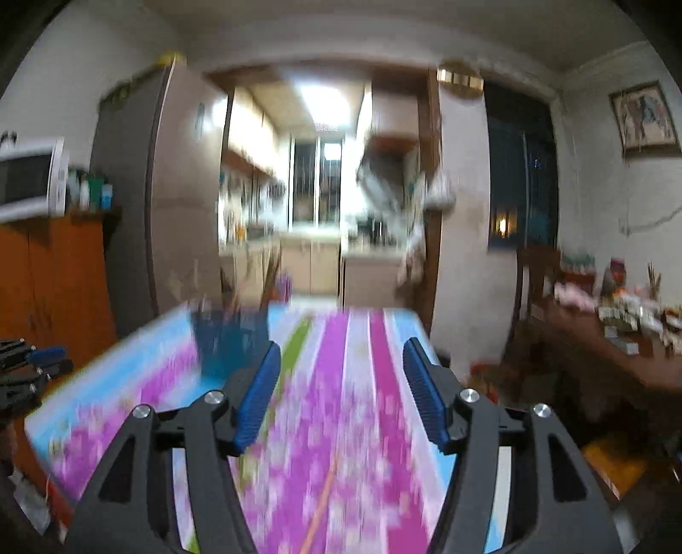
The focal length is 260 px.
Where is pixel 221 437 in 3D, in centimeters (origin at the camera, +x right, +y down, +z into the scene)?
(-3.6, 4.6, 6.1)

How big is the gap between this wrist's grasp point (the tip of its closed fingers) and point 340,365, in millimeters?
433

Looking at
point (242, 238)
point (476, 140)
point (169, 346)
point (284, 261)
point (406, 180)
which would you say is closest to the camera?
point (169, 346)

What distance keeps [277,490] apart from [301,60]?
198.7 centimetres

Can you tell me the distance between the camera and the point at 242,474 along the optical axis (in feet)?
0.819

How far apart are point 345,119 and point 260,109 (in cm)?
105.8

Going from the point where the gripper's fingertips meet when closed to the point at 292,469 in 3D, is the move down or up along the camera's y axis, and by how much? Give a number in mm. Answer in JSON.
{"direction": "down", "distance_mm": 206}

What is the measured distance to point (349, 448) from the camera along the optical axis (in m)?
0.314

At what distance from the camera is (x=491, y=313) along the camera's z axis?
5.362ft

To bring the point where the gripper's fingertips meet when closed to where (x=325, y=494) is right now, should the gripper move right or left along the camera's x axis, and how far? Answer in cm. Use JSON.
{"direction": "left", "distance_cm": 2.2}

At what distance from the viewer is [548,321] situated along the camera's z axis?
2.484 ft

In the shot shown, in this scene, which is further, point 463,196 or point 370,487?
point 463,196

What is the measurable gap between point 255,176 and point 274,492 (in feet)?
11.932

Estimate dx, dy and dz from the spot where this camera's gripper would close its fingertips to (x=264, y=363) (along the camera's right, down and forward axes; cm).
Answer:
(-3.4, -0.2, -2.6)

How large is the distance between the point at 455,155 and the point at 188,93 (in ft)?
5.064

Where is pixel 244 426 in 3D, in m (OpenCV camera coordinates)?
(-0.031, 0.046, 0.069)

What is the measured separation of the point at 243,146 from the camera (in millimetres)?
2099

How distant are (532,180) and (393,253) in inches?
51.02

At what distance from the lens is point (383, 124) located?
1.610 m

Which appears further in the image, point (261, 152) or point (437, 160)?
point (261, 152)

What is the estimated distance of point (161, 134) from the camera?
763 millimetres

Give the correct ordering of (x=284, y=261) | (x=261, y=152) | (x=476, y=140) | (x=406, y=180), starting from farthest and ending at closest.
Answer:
(x=284, y=261) > (x=261, y=152) > (x=406, y=180) > (x=476, y=140)

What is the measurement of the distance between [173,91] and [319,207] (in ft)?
9.725

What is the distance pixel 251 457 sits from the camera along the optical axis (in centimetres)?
28.2

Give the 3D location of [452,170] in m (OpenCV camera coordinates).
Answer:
(0.673, -0.690, 1.411)

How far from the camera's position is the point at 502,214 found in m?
1.535

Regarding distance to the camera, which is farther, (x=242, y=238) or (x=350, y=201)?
(x=350, y=201)
